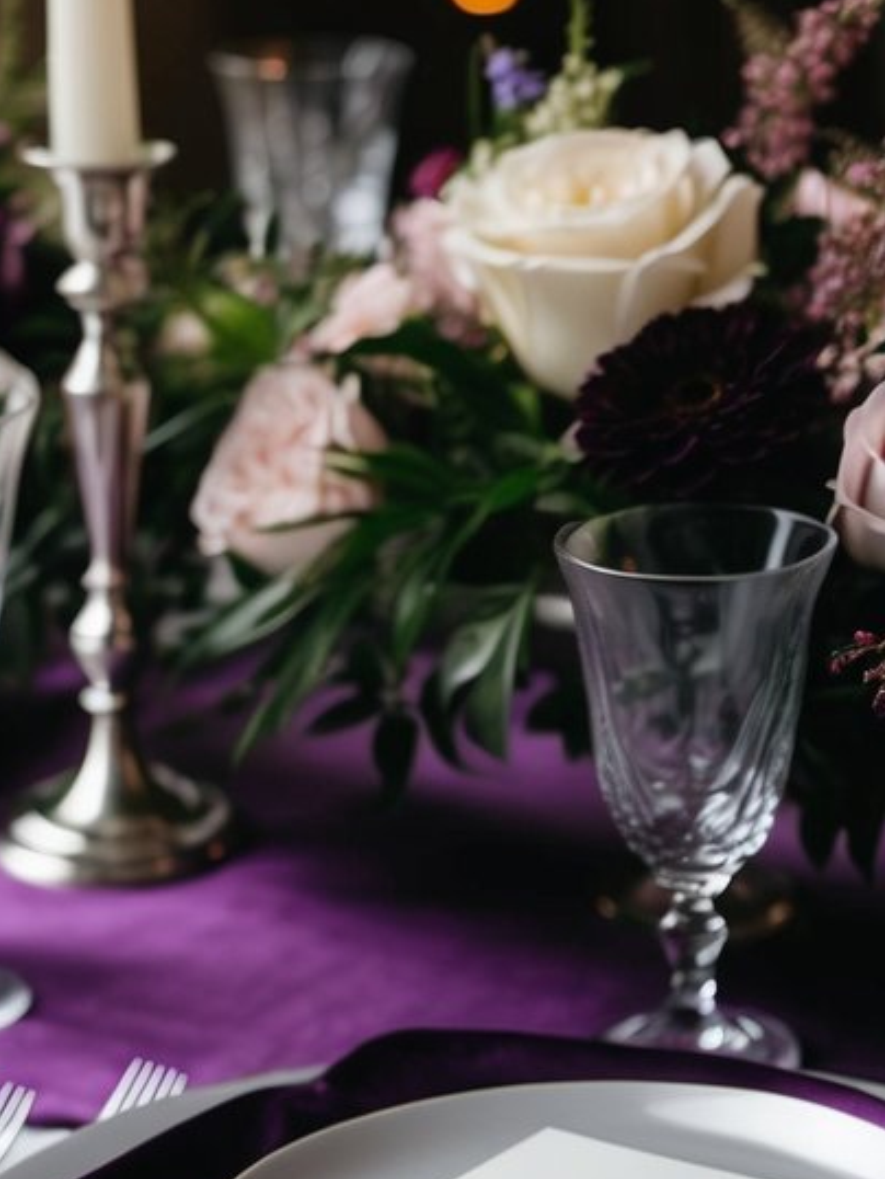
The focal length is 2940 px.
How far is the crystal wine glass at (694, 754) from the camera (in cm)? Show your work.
Edge pixels: (697, 505), (662, 1048)
Real size ≈ 18.1 cm
Apparent size = √((697 − 662)² + (1048 − 505)²) = 544 px
Depth = focal length × real size / apparent size = 2940 × 18.1 / 544 = 97.8 cm
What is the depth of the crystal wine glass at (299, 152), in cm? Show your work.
Edge pixels: (302, 43), (302, 266)
Real size ≈ 12.4 cm
Apparent size = 266 − 43 = 223 px
Depth = focal length × real size / apparent size = 2940 × 12.4 / 223 = 163.5 cm
